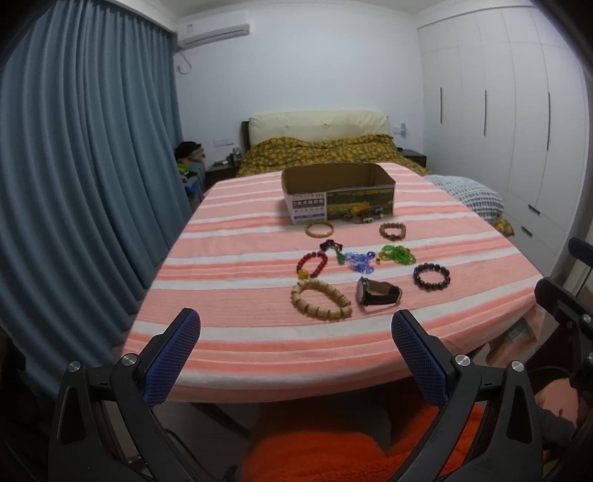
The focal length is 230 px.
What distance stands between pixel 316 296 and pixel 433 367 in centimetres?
30.8

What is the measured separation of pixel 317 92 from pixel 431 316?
274.0 centimetres

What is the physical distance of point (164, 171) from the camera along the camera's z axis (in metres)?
1.74

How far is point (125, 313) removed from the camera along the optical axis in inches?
47.13

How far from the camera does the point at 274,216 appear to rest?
2.050 feet

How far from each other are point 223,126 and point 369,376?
2.88m

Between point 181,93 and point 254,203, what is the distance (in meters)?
2.55

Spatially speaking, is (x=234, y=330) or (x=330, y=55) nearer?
(x=234, y=330)

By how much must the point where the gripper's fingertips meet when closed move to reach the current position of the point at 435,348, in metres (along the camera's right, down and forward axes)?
(0.057, 0.007, -0.058)

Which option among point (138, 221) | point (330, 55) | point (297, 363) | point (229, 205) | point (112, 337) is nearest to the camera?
point (297, 363)

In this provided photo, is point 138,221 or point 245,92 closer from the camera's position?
point 138,221

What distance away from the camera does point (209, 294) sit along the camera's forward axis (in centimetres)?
39.2

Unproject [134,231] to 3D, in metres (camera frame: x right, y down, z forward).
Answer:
(-1.195, -0.110, 1.399)

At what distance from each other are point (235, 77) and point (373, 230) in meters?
2.63

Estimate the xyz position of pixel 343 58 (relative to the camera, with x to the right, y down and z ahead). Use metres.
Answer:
(0.583, -2.241, 2.010)

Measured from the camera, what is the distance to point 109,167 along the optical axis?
109.7 centimetres

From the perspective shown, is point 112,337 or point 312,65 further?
point 312,65

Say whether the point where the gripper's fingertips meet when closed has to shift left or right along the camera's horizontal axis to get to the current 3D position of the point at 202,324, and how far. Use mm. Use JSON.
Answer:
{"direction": "left", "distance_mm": 148}

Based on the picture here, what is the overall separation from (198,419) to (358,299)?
1.00 metres

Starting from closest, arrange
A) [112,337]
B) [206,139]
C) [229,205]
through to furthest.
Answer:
1. [229,205]
2. [112,337]
3. [206,139]

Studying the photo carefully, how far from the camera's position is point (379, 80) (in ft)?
7.13

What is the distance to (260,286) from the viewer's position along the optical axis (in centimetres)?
40.1

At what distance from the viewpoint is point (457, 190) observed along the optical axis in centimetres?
99.6

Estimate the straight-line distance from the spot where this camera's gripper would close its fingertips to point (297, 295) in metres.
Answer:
0.24

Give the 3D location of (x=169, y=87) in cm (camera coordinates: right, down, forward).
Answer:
(-147.0, -185.8, 190.1)

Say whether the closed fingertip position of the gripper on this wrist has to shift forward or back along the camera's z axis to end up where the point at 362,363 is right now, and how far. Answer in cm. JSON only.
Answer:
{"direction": "forward", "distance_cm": 12.7}

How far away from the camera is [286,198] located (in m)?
0.55
